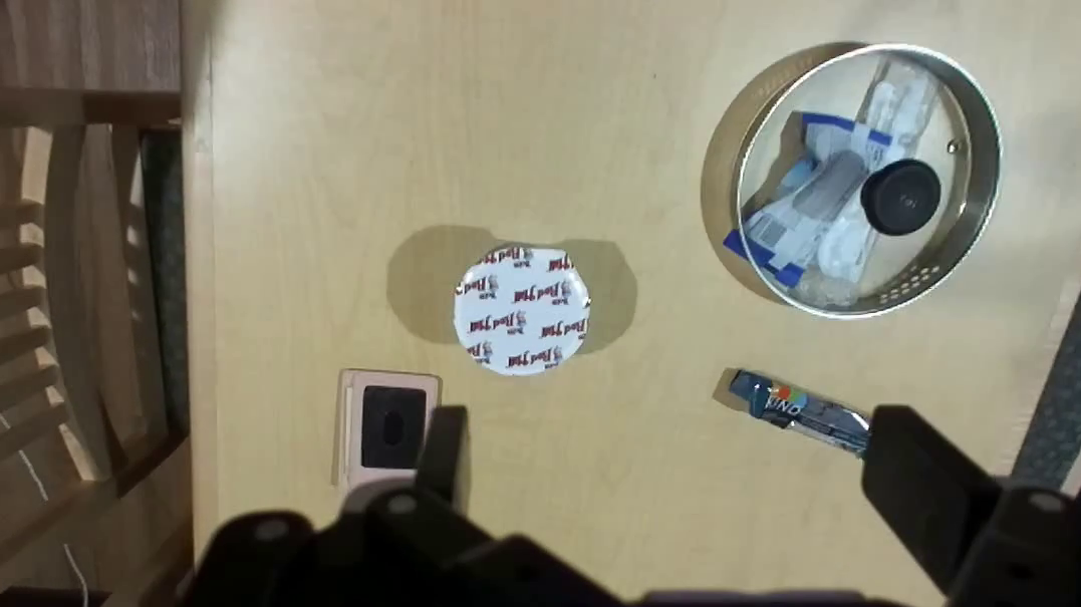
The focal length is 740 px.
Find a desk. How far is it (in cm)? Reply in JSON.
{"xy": [329, 149], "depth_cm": 55.8}
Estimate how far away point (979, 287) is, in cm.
62.2
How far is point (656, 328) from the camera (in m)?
0.616
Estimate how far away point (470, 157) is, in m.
0.565
